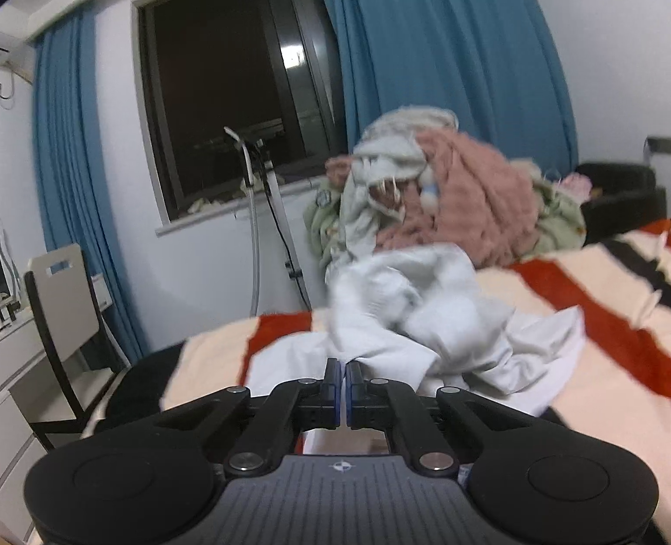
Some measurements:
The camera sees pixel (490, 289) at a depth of 41.3cm.
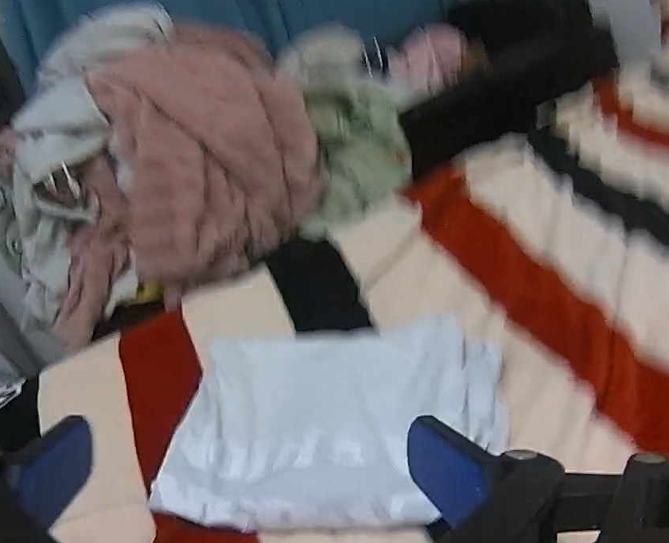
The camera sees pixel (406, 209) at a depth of 66.0cm.
